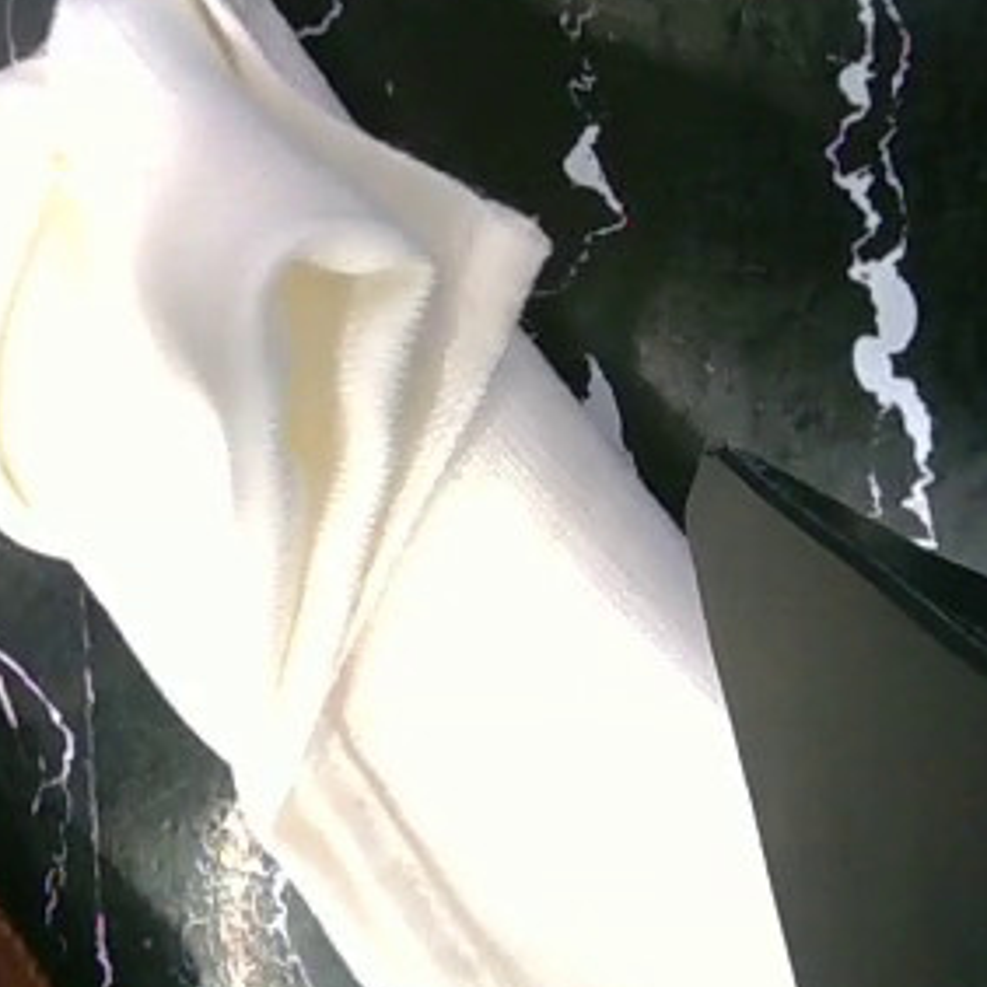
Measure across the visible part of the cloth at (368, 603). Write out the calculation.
Real span ≈ 7.0 cm
Edges: (202, 734), (591, 430)
Span in pixels = √((591 - 202)² + (734 - 430)²) = 494 px
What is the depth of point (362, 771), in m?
0.188
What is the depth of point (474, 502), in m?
0.171
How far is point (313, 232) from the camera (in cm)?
14.6
